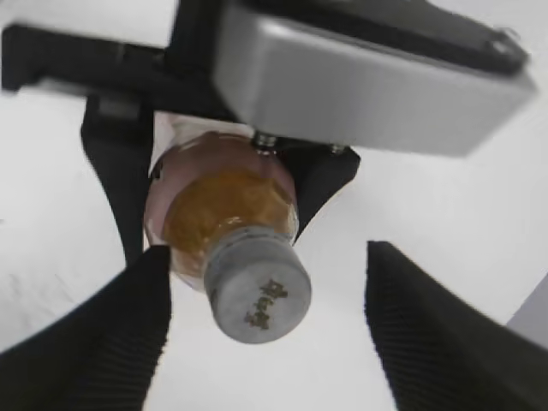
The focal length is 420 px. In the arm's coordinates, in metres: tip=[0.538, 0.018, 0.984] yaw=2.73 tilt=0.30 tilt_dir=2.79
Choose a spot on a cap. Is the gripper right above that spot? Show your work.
Cap: pixel (258, 295)
Going straight down, the gripper lands at: (272, 277)
Gap right in the image ≈ -0.005 m
Gap up in the image ≈ -0.003 m
Image right, in the arm's axes = (cos(yaw), sin(yaw)) = (cos(2.73), sin(2.73)) = (-0.916, 0.400)
Image up, in the arm's axes = (-sin(yaw), cos(yaw)) = (-0.400, -0.916)
Move = gap right · image right + gap up · image up = -0.005 · (-0.916, 0.400) + (-0.003) · (-0.400, -0.916) = (0.006, 0.001) m
Target = tip + move = (0.538, 0.018) + (0.006, 0.001) = (0.544, 0.019) m
Length of the move = √(0.006² + 0.001²) = 0.006 m
Lined up (within 0.02 m)? 0.006 < 0.02, so yes
